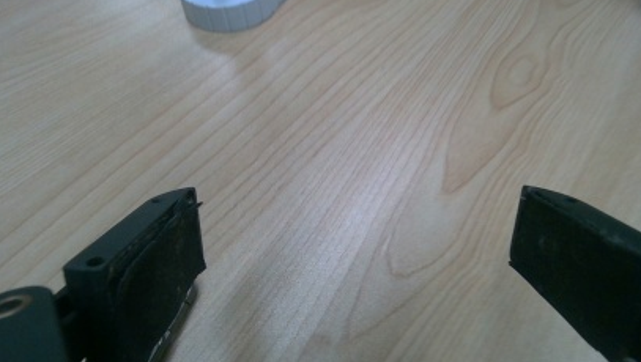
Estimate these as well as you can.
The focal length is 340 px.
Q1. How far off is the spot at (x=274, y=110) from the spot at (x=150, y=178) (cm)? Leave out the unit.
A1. 6.4

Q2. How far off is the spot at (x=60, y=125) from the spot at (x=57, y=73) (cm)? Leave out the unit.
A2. 3.9

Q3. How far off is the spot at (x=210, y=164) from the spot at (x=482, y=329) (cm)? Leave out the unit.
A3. 12.5

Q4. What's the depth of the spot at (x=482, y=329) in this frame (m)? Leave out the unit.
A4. 0.116

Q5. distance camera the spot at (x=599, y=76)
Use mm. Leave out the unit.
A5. 173

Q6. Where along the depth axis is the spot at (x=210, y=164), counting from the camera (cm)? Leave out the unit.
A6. 15.2

